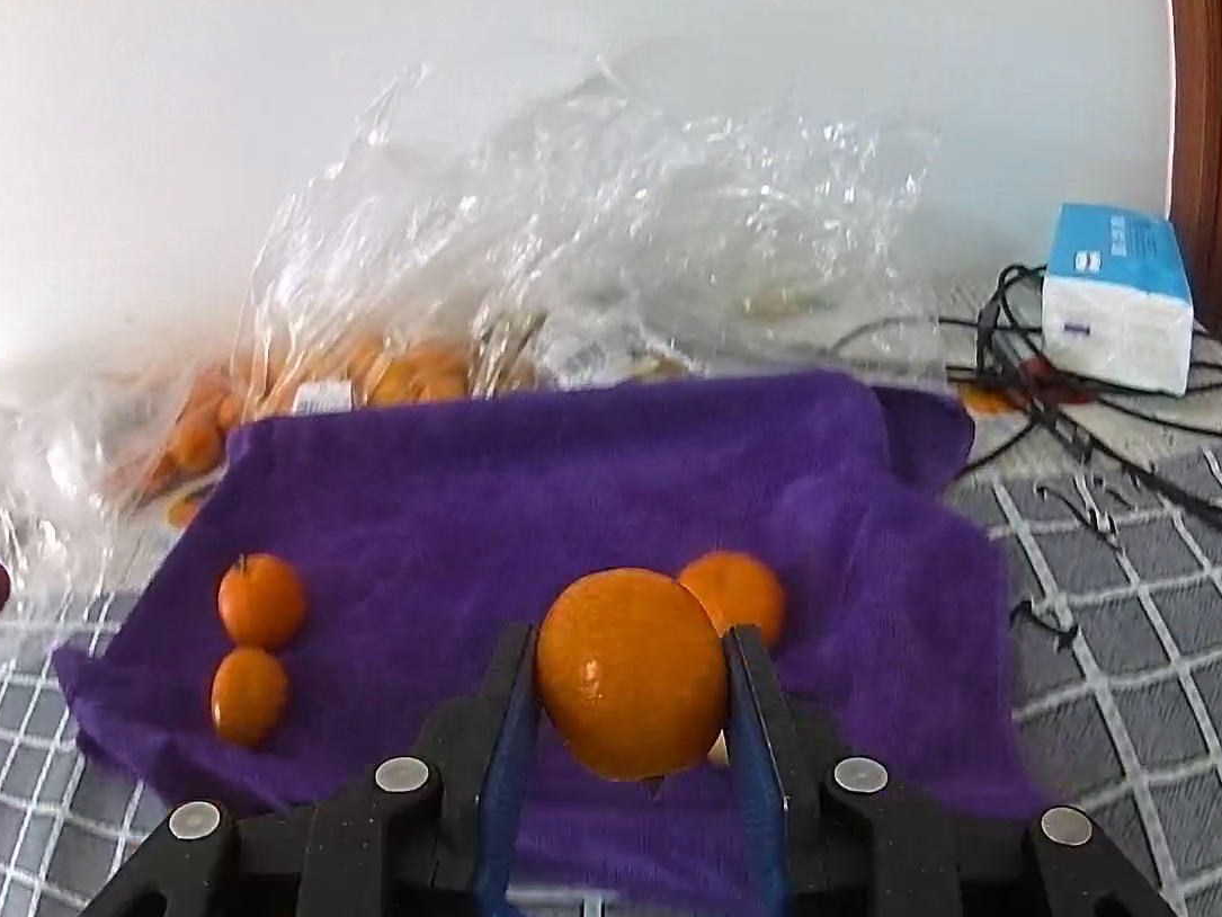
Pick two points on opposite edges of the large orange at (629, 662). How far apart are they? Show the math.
Actual span ≈ 3.5 cm
Edges: (614, 568), (649, 780)
Apparent span = √((649 - 614)² + (780 - 568)²) = 215 px
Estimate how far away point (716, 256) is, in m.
0.372
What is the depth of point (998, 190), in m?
0.405
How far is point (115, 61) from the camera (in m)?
0.343
